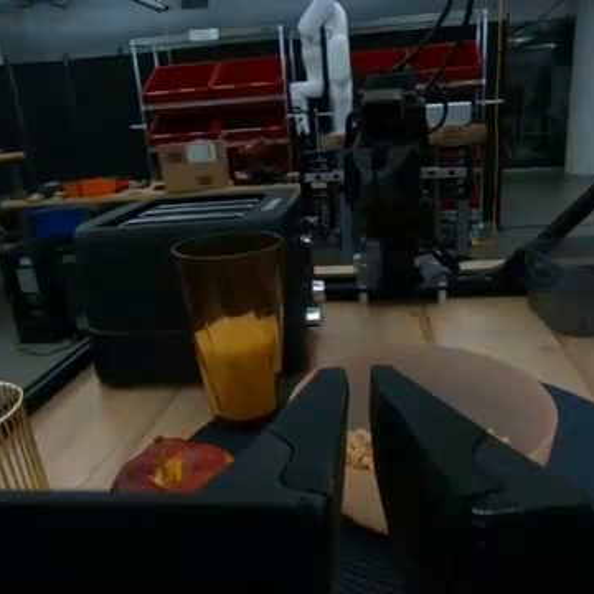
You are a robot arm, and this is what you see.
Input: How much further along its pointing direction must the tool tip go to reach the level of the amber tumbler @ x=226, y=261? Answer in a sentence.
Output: Along the tool axis, the amber tumbler @ x=226, y=261 sits beyond the tool tip by 30.0 centimetres.
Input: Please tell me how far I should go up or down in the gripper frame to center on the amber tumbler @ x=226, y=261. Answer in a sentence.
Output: The up/down offset of the amber tumbler @ x=226, y=261 from the tool axis, in the gripper's frame, is 5.6 centimetres down.
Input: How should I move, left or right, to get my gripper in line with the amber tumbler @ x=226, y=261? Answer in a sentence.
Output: Measured against the claw, the amber tumbler @ x=226, y=261 lies left.
